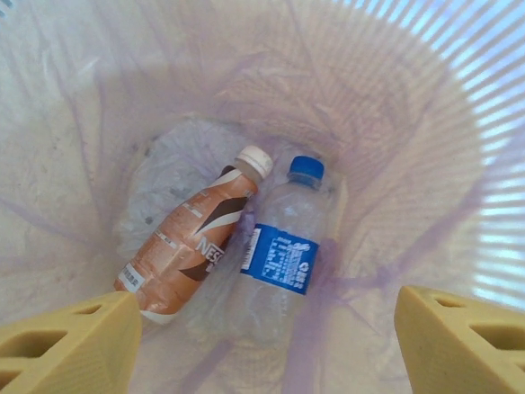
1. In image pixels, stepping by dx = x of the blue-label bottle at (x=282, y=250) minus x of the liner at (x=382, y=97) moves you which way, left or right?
Left.
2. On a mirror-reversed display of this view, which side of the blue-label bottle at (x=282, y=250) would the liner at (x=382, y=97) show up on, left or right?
Left.
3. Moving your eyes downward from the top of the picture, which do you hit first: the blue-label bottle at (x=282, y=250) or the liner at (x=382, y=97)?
The liner.
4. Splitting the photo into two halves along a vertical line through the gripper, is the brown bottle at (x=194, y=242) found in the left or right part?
Left.
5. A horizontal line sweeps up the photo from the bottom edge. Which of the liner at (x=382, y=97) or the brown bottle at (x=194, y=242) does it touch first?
The brown bottle.
